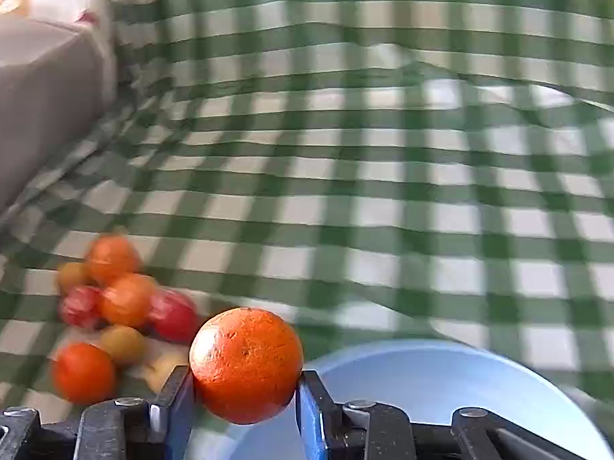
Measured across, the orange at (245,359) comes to 1 inch.
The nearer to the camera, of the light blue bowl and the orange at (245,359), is the orange.
